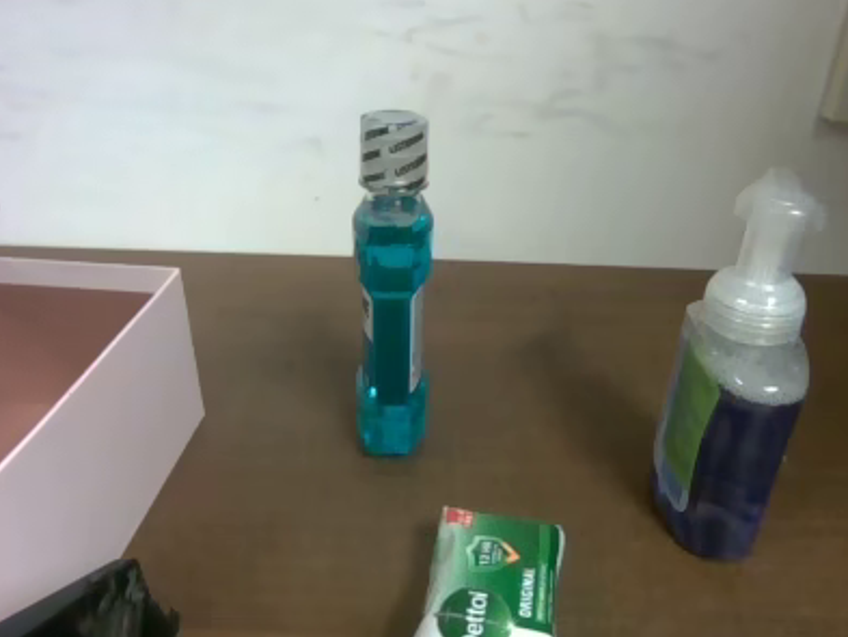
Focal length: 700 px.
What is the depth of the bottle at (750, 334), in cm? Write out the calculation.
Physical size ≈ 17.9 cm
Opposite edges: (698, 553), (789, 173)
Size in pixels = √((789 - 698)² + (553 - 173)²) = 391 px
Distance from the camera = focal length · physical size / size in pixels = 700 · 17.9 / 391 = 32.0 cm
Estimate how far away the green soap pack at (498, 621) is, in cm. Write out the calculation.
Physical size ≈ 4.7 cm
Opposite edges: (427, 609), (552, 630)
Size in pixels = √((552 - 427)² + (630 - 609)²) = 127 px
Distance from the camera = focal length · physical size / size in pixels = 700 · 4.7 / 127 = 25.9 cm
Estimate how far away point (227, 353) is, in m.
0.471
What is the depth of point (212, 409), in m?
0.413
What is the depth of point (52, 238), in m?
0.604
